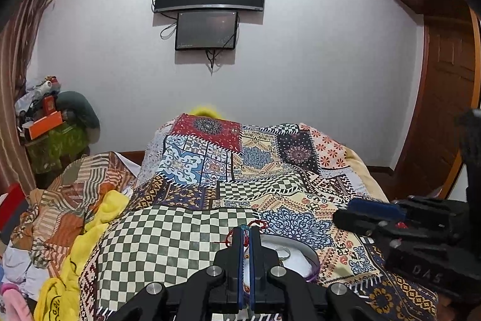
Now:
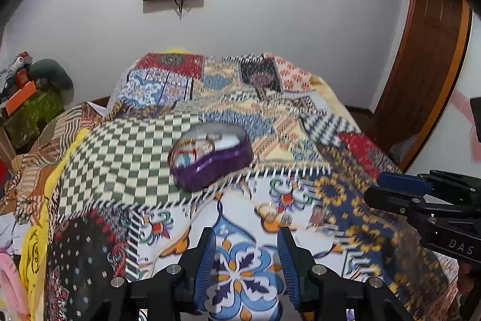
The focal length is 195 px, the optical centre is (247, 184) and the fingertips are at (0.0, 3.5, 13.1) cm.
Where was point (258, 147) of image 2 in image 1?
[322, 262]
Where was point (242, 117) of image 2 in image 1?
[296, 218]
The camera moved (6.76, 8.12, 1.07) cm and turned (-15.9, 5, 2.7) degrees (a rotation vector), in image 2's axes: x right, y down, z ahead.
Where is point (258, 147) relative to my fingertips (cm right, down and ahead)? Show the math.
Match in image 1: (322, 262)
Lens distortion: too large to triangulate
Depth by eye ≈ 24.8 cm
Right of the camera = (x − centre x) × depth / focal length = (258 − 247) × 24.8 / 195 = 1.4 cm
Down from the camera = (y − centre y) × depth / focal length = (147 − 184) × 24.8 / 195 = -4.7 cm
From the fingertips = (right, down, depth) − fingertips = (1.4, -4.7, 24.8) − (0.0, 3.5, 13.1) = (1.4, -8.2, 11.7) cm
Would the fingertips close on that exact spot? no
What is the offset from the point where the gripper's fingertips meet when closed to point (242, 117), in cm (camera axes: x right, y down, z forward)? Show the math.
Match in image 1: (296, 218)
Lens distortion: too large to triangulate
Depth by eye ≈ 33.3 cm
Right of the camera ≈ -0.9 cm
Down from the camera ≈ -11.8 cm
From the fingertips = (right, down, depth) − fingertips = (-0.9, -11.8, 33.3) − (0.0, 3.5, 13.1) = (-0.9, -15.3, 20.2) cm
Would the fingertips close on that exact spot? no
